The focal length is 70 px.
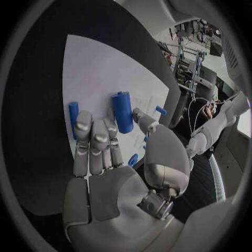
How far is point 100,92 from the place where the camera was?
112mm

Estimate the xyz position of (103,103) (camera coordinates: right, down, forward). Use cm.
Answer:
(-3.9, -3.3, 12.5)

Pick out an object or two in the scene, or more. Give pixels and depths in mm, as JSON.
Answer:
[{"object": "smaller blue peg", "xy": [73, 113], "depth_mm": 82}, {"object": "blue cylinder", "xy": [123, 110], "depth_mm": 123}, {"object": "task board", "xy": [94, 74], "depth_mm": 93}]

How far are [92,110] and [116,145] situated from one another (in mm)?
65

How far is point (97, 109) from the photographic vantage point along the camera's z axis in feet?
0.40

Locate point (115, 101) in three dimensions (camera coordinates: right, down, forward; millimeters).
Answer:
(-14, -34, 119)

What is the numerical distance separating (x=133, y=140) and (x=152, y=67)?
20.4 cm

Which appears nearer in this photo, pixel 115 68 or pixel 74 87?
pixel 74 87

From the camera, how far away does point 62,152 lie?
0.352 ft

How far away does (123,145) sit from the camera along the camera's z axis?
0.745 ft

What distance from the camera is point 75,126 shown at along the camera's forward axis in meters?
0.06

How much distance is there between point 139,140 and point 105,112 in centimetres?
19.6

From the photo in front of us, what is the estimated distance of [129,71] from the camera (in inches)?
5.06

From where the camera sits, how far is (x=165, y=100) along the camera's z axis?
31.4cm

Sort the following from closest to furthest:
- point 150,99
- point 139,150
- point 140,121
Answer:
point 140,121 → point 150,99 → point 139,150

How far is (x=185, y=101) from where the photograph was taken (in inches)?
40.68

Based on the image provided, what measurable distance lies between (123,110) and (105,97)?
0.04 meters
